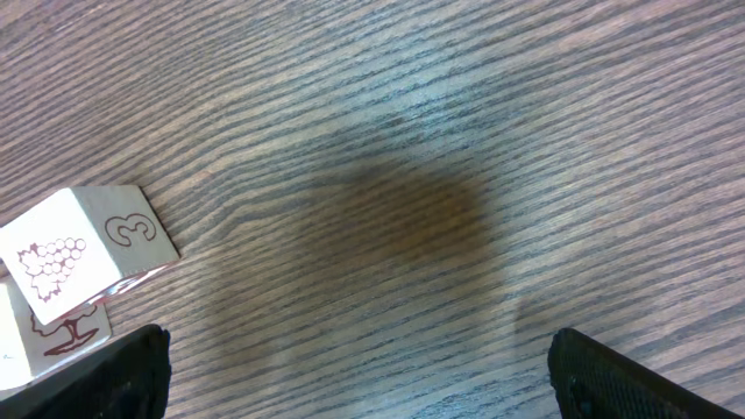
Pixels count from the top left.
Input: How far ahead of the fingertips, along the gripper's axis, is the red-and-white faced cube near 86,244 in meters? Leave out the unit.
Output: 0.02
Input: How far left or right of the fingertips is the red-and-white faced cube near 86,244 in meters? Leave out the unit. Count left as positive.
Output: 0.08
